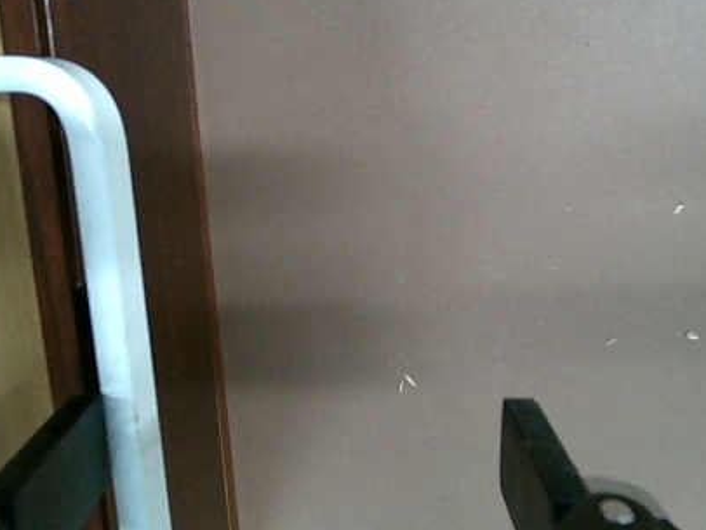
How far up or down in the gripper frame must the TCP shift to be aligned with the white handle? Use centimeters. -> up by 8.3
right of the claw: the white handle? Yes or no? -> No
